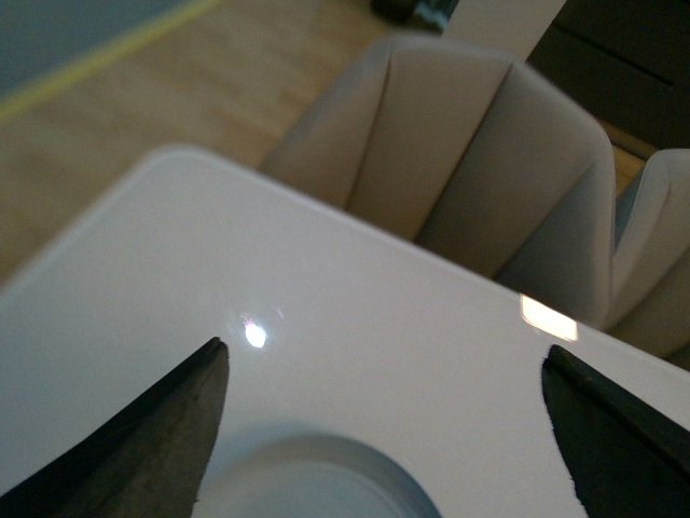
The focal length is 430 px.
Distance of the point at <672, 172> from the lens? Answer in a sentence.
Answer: Relative to the camera, the point at <672, 172> sits at a depth of 592 mm.
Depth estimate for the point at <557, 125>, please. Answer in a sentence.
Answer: The camera sees the point at <557, 125> at a depth of 534 mm.
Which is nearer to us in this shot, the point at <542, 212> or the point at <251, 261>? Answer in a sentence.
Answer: Of the point at <542, 212> and the point at <251, 261>, nearest the camera position is the point at <251, 261>.
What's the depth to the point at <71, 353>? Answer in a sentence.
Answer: In camera coordinates, the point at <71, 353> has a depth of 323 mm.
